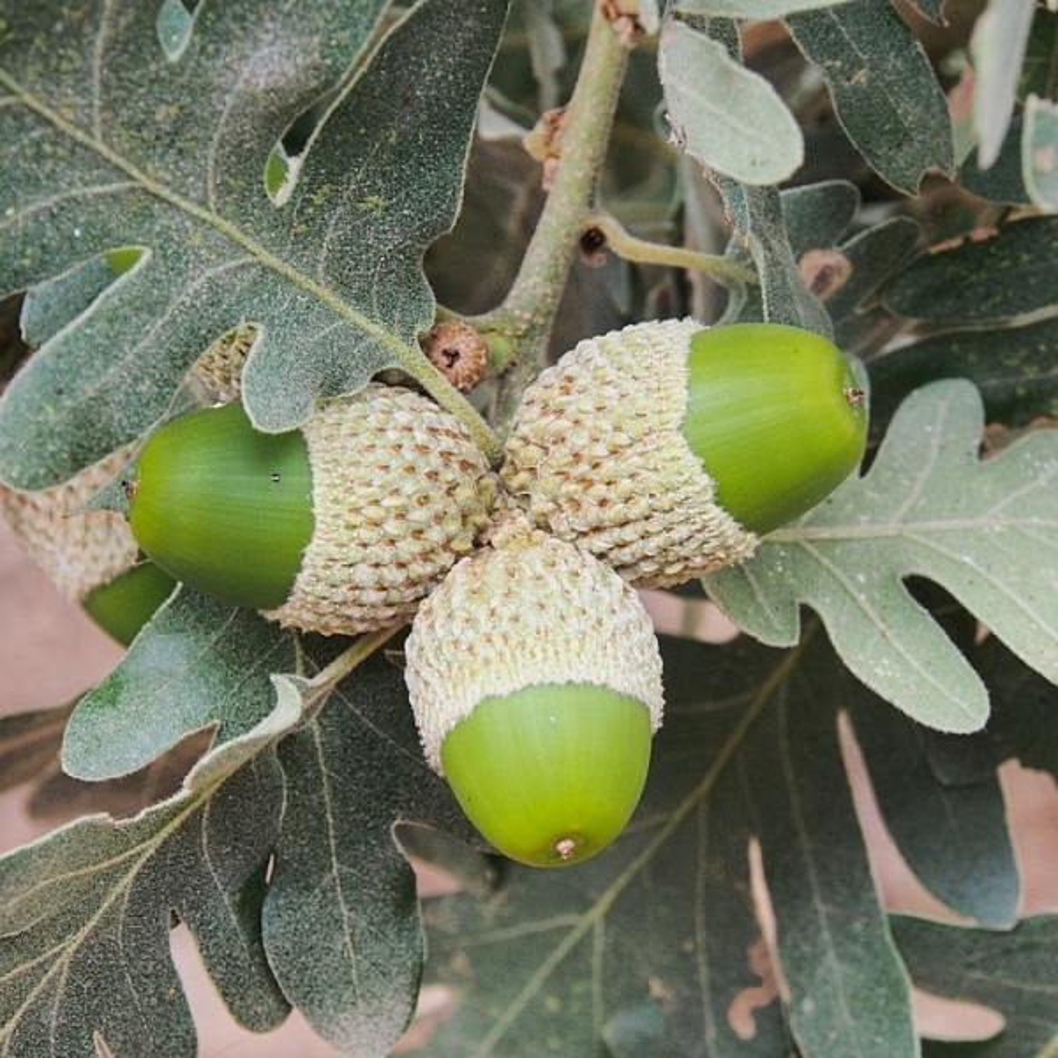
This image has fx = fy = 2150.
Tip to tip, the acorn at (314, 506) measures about 0.03 metres.
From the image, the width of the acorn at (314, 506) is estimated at 0.02 metres.
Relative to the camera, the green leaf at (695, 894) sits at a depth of 0.23 metres.
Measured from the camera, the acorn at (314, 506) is 0.17 metres away.
